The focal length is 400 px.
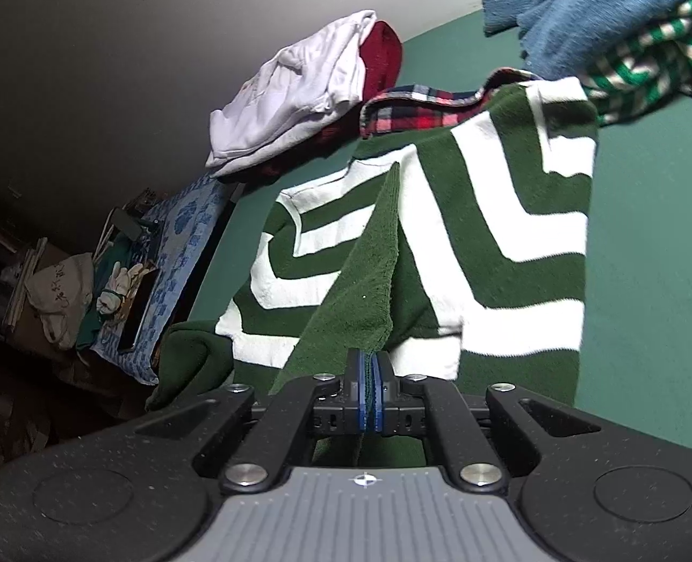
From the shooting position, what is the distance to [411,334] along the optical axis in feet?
0.818

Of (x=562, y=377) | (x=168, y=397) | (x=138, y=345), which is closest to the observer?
(x=562, y=377)

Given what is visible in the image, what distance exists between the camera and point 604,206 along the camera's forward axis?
20.5cm

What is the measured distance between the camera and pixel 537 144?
0.748 ft

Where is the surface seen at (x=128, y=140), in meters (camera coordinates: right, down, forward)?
(-0.554, -0.344, 0.858)

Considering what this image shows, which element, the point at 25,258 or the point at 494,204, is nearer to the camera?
the point at 494,204

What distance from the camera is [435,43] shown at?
442 millimetres

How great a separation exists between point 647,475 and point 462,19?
553mm

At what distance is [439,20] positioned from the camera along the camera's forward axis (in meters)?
0.459

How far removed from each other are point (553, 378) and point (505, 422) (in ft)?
0.363

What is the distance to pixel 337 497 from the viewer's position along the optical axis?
5.3cm

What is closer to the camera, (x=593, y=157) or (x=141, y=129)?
(x=593, y=157)

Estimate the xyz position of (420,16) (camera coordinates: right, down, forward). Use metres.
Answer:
(0.100, -0.367, 0.461)

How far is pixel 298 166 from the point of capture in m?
0.489

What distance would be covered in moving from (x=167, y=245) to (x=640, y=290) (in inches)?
30.29

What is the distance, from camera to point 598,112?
0.733 feet

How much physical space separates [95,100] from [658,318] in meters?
1.054

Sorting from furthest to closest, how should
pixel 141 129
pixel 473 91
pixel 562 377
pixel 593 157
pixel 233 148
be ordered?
pixel 141 129 > pixel 233 148 > pixel 473 91 > pixel 593 157 > pixel 562 377

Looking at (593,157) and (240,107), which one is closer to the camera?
(593,157)

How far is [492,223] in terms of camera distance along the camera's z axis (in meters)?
0.234

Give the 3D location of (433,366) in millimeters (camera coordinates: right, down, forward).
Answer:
(51, 52, 231)

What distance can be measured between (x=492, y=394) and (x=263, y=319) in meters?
0.290

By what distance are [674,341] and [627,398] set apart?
37 mm
